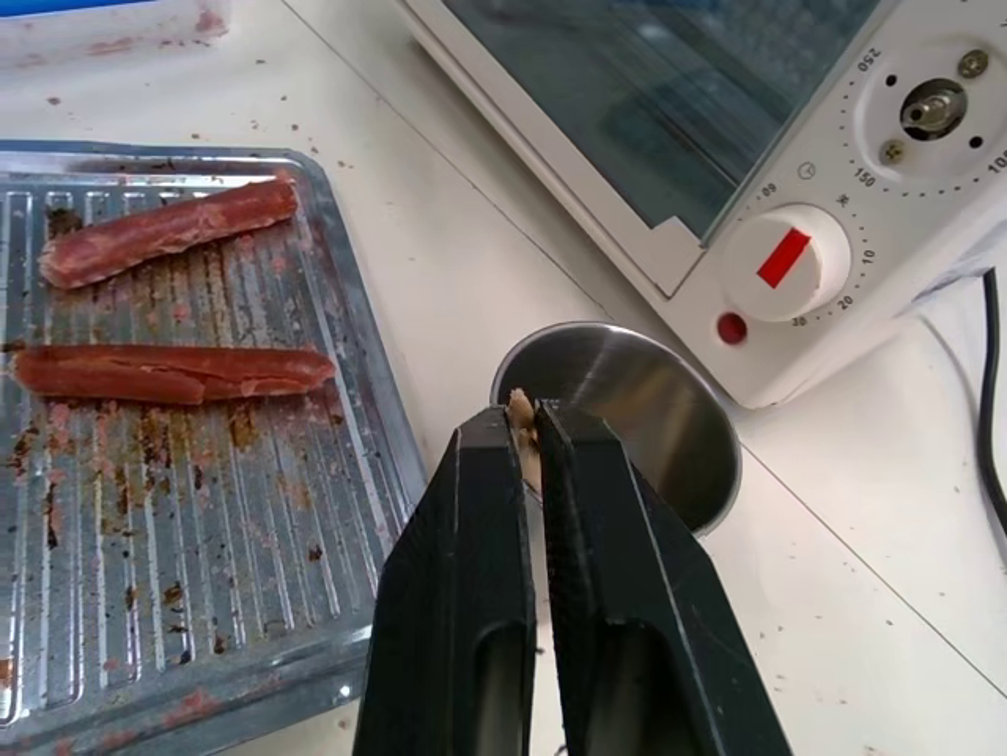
How long is the red sausage at (96, 252) in actual size? Roughly is fine. Tell me briefly.
Around 10 cm long.

